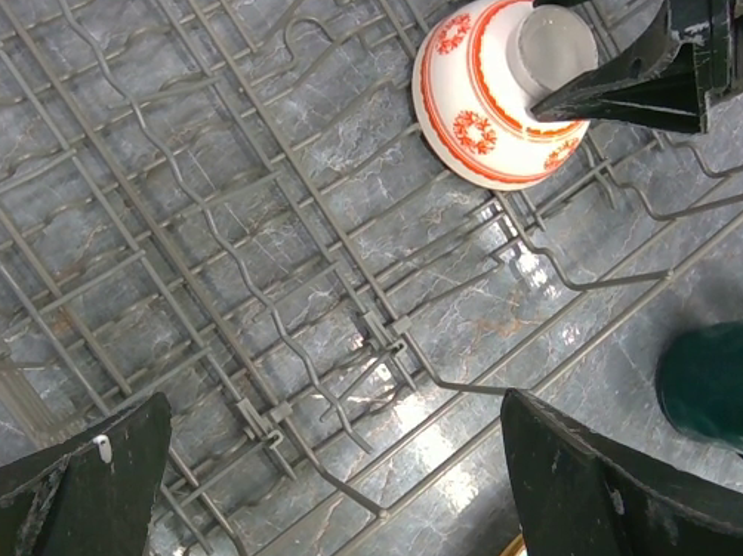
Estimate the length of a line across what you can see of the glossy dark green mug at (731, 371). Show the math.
Actual span ≈ 7.5 cm
Edge pixels: (731, 323), (731, 445)
Span in the image = 445 - 323 = 122 px
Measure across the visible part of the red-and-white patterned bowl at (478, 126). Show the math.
Actual span ≈ 10.5 cm
Edge pixels: (454, 14), (531, 184)
Span in the image = √((531 - 454)² + (184 - 14)²) = 187 px
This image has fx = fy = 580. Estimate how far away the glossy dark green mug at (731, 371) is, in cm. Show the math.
Distance = focal length · actual span / span in the image = 580 · 7.5 / 122 = 35.7 cm
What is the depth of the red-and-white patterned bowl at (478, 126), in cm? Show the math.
Distance = focal length · actual span / span in the image = 580 · 10.5 / 187 = 32.6 cm
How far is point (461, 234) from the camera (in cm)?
35.4
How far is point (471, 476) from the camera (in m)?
0.347
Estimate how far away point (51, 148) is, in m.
0.290
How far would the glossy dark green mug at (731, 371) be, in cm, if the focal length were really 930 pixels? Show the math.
Distance = focal length · actual span / span in the image = 930 · 7.5 / 122 = 57.2 cm
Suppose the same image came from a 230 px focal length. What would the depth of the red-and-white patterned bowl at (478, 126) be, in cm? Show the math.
Distance = focal length · actual span / span in the image = 230 · 10.5 / 187 = 12.9 cm
